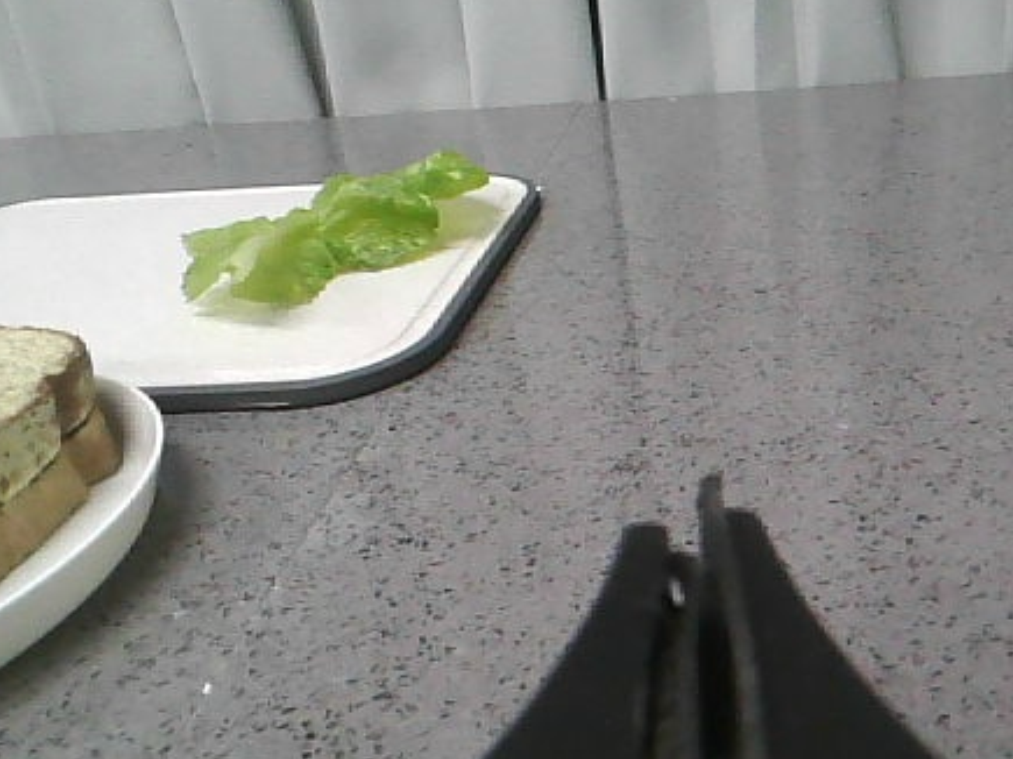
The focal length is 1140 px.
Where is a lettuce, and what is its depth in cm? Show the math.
Pixel: (371, 222)
Endpoints: (184, 292), (485, 175)
Apparent span = √((485 − 184)² + (292 − 175)²) = 323 px
Real span ≈ 13.4 cm
Depth = focal length × real span ÷ apparent span = 1140 × 13.4 ÷ 323 = 47.3 cm
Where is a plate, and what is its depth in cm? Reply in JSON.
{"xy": [82, 552], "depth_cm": 27.6}
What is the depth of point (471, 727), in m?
0.24
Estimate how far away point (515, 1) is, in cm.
76.6
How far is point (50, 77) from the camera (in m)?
0.81
